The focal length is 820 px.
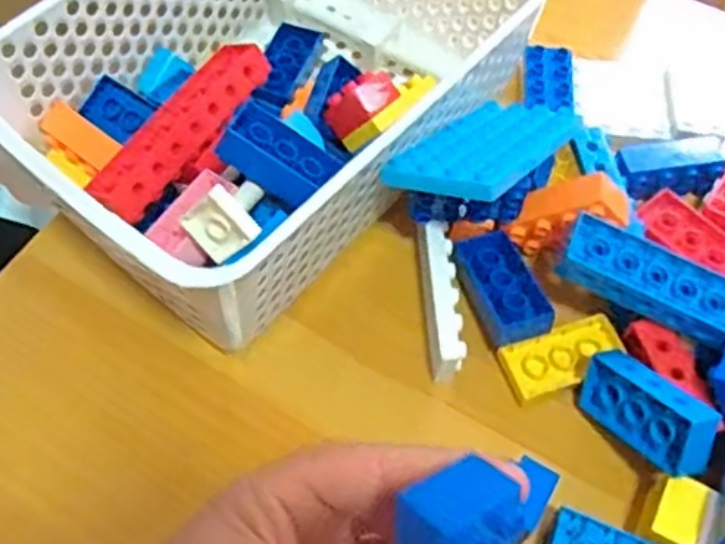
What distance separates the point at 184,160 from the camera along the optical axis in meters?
0.442

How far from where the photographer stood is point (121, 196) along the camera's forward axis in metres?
0.423

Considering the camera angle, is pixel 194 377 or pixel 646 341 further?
pixel 194 377

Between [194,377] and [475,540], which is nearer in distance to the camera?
[475,540]

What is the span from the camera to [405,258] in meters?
0.500

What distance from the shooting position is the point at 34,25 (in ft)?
1.433

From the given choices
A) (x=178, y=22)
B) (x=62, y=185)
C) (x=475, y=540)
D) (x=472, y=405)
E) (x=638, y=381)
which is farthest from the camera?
(x=178, y=22)

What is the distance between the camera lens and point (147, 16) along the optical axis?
49.8 centimetres

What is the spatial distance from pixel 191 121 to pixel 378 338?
16.3 cm

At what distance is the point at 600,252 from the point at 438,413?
126 mm

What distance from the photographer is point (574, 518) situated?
0.406m

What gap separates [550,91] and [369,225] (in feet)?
0.518

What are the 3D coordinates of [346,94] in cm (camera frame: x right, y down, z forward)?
(-1.0, -10.2, 46.8)

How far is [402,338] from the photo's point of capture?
0.482 metres

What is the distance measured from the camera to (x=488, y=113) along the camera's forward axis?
0.505 meters

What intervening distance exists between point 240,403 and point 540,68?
0.297m

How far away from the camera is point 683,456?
39.8 cm

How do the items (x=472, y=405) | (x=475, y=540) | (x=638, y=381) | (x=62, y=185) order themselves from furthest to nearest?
(x=472, y=405) → (x=638, y=381) → (x=62, y=185) → (x=475, y=540)

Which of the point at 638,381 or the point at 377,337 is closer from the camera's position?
the point at 638,381

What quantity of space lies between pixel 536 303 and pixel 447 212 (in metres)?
0.070

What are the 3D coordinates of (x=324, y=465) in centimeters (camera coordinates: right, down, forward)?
(-1.3, 6.2, 27.0)

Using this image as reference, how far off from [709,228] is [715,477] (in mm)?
154

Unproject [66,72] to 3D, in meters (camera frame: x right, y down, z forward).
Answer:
(-0.177, -0.119, 0.472)
